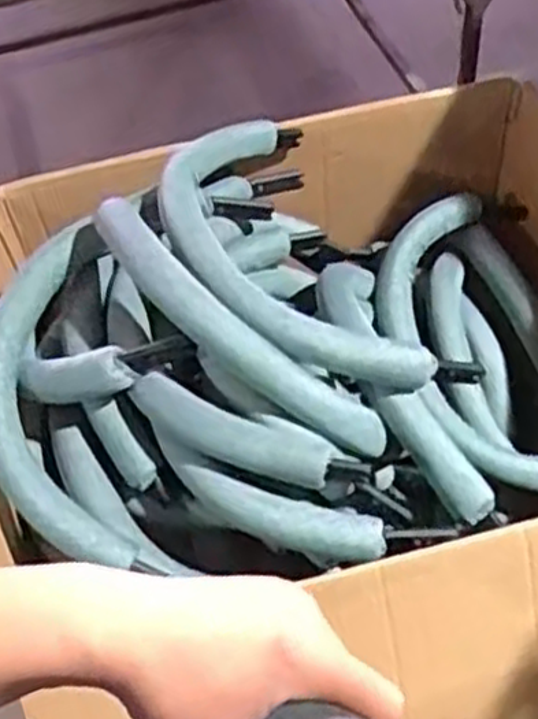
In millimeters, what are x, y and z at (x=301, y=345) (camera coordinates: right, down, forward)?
(32, -14, 898)

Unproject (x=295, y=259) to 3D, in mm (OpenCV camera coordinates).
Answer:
(33, -126, 1153)

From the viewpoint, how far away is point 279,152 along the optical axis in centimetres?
116.5

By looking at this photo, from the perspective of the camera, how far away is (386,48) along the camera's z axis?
2135 millimetres

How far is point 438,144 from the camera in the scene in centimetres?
123.4

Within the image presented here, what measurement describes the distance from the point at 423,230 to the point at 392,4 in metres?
1.02

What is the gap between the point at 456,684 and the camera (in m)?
0.91

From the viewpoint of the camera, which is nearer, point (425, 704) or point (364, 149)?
point (425, 704)

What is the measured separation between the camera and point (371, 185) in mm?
1267

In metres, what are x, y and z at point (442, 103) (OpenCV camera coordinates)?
(0.228, -0.335, 1.186)

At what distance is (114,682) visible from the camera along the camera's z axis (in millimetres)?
376

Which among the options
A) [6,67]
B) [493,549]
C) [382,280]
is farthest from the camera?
[6,67]

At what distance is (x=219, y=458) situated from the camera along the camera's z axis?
3.022ft

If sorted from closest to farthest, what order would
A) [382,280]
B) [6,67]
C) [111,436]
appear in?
1. [111,436]
2. [382,280]
3. [6,67]

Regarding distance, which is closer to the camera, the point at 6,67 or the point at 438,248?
the point at 438,248

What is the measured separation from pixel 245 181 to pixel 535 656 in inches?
25.36

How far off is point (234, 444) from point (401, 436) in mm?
170

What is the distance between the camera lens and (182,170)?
3.378ft

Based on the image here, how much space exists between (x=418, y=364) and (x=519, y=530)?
18.4cm

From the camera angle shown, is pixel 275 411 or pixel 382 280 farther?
pixel 382 280

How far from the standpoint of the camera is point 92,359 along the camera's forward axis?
933 mm

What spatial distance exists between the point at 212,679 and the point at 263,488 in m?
0.53

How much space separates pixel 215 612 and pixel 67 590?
6.5 centimetres
